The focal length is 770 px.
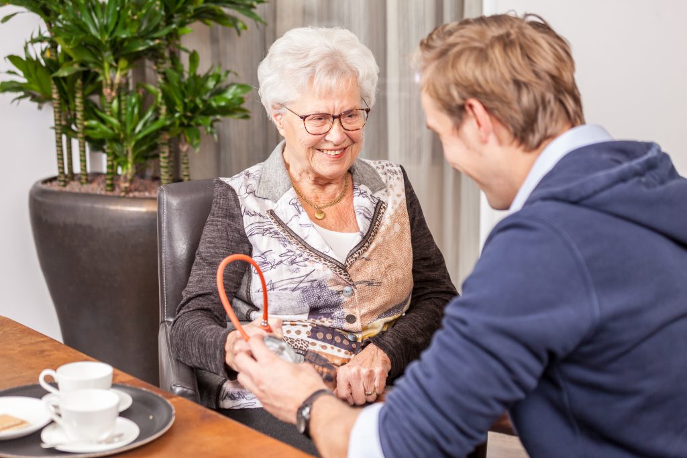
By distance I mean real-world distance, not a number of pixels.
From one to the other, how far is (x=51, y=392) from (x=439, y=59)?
0.76m

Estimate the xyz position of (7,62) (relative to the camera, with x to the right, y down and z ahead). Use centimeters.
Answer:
(-130, -65, 297)

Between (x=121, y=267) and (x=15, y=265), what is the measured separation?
27.4 inches

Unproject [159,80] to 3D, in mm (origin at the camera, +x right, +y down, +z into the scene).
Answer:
(-712, -573, 2969)

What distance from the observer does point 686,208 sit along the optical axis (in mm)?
986

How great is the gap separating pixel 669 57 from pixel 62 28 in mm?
2124

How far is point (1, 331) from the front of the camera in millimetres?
1502

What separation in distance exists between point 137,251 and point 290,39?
1173 mm

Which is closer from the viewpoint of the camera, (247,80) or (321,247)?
(321,247)

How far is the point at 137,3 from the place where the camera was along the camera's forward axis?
2.84 meters

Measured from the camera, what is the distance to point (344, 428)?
3.38 ft

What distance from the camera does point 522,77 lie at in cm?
101

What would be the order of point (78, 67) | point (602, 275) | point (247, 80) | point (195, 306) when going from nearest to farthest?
1. point (602, 275)
2. point (195, 306)
3. point (78, 67)
4. point (247, 80)

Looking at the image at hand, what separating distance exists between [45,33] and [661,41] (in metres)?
2.33

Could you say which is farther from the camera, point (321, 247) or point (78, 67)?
point (78, 67)

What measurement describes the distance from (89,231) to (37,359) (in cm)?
143

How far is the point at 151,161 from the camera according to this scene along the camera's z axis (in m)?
3.36

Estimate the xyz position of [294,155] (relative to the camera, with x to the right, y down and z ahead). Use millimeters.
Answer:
(-121, -182, 1911)

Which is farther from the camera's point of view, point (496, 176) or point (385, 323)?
point (385, 323)

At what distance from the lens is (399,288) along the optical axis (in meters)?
1.89

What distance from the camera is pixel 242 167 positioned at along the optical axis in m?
3.39

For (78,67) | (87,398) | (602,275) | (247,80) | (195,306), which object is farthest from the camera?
(247,80)

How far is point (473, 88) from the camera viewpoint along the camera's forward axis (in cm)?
102
